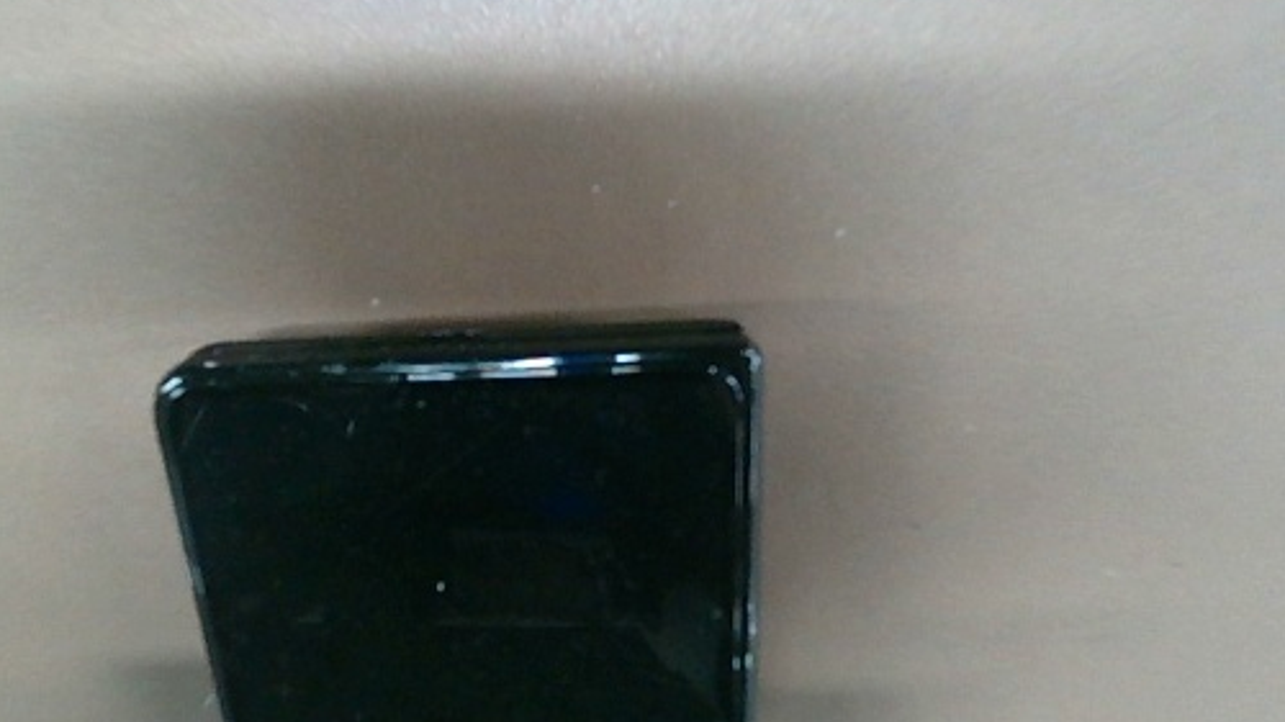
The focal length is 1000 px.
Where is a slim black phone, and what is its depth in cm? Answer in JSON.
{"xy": [471, 540], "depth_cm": 12.3}
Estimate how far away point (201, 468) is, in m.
0.121
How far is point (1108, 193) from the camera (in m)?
0.127
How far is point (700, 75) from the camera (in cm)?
12.4
